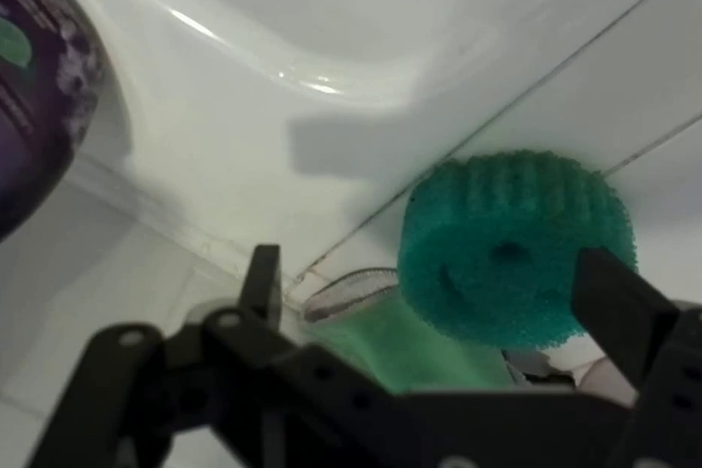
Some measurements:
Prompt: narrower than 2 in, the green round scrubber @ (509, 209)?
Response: no

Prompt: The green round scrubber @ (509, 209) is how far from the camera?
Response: Maybe 21 cm.

